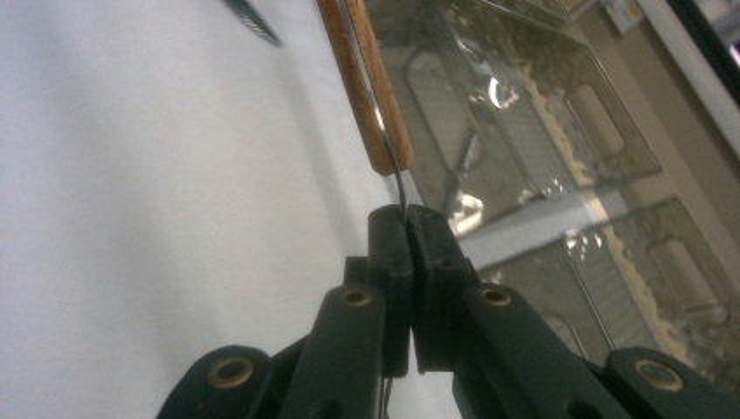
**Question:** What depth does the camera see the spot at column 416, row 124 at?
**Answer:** 25.3 cm

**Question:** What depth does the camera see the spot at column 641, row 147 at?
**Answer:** 37.0 cm

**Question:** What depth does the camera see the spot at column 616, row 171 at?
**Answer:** 39.0 cm

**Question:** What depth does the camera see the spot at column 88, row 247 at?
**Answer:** 14.2 cm

